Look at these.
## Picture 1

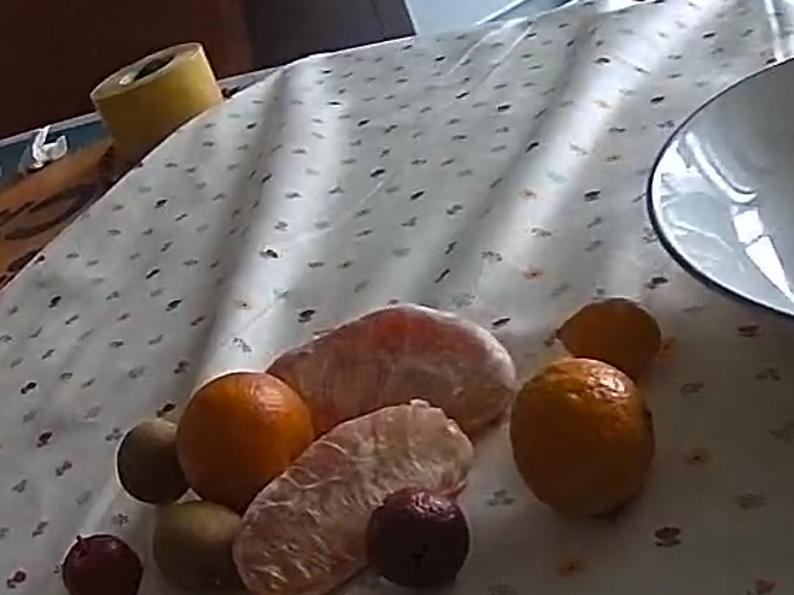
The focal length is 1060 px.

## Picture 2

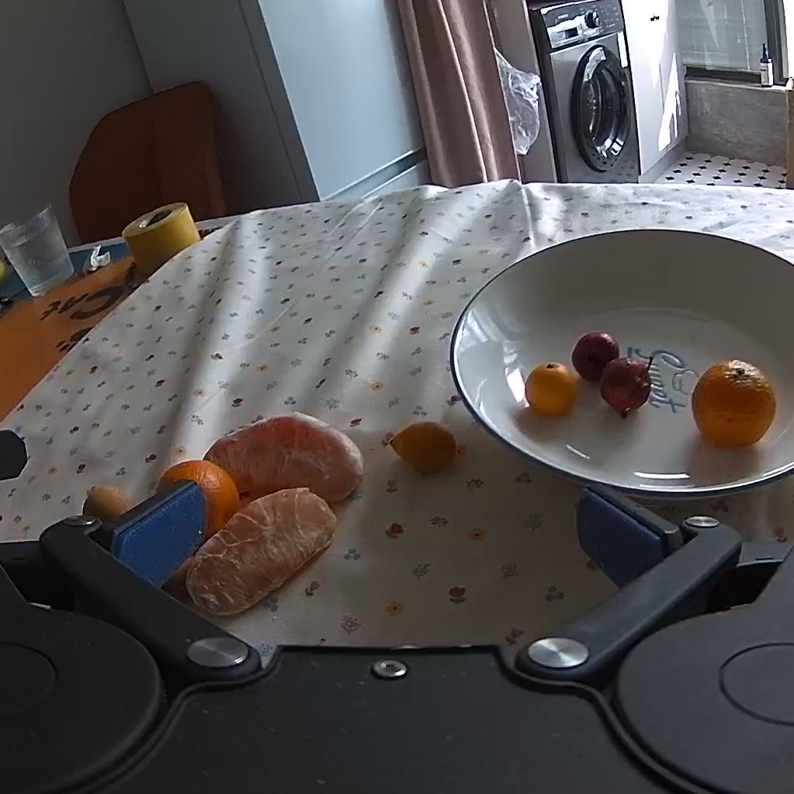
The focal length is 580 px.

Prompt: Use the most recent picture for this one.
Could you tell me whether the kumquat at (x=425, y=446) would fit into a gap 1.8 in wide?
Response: yes

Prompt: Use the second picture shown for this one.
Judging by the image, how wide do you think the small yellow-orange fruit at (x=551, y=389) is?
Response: around 1.1 in

